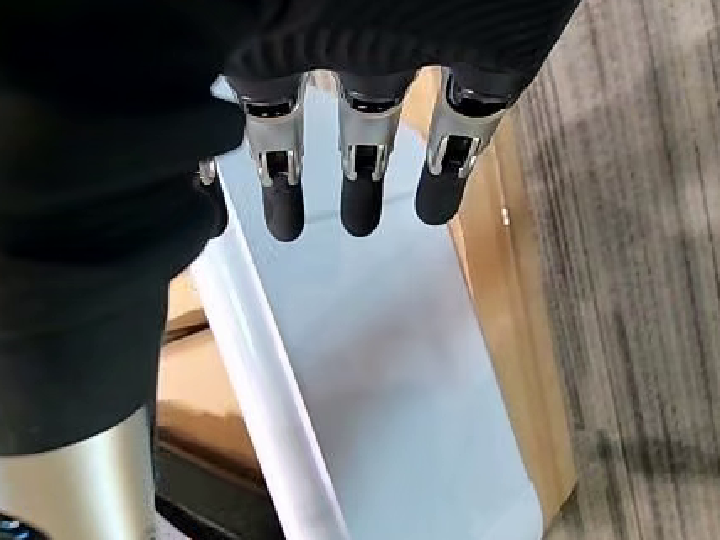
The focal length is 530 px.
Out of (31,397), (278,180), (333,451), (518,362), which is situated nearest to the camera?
(31,397)

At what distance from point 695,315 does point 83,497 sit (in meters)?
0.600

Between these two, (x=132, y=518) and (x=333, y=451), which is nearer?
(x=132, y=518)

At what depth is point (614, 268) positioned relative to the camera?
0.573 m

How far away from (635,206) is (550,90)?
0.147m

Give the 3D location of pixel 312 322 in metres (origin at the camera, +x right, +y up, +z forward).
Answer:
(-0.023, -0.025, 0.252)

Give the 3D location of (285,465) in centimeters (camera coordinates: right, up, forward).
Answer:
(-3.4, -8.9, 23.3)

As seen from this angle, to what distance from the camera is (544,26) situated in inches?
3.08

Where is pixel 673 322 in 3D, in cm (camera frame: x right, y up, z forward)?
(31.6, -5.4, 55.2)

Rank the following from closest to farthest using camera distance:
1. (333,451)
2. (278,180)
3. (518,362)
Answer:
(278,180) → (333,451) → (518,362)

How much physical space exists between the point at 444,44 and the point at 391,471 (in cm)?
24.6

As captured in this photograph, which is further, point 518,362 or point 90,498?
point 518,362

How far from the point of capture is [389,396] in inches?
11.62

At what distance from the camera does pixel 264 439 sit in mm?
231

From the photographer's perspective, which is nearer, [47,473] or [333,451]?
[47,473]

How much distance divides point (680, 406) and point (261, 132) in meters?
0.584

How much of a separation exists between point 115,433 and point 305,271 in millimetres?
191

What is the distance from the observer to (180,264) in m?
0.065

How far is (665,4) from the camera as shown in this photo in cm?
51.9

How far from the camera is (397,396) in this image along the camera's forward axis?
303 mm

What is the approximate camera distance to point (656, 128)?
536 mm

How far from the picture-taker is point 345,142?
0.512 ft

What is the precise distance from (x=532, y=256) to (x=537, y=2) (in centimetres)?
54.7
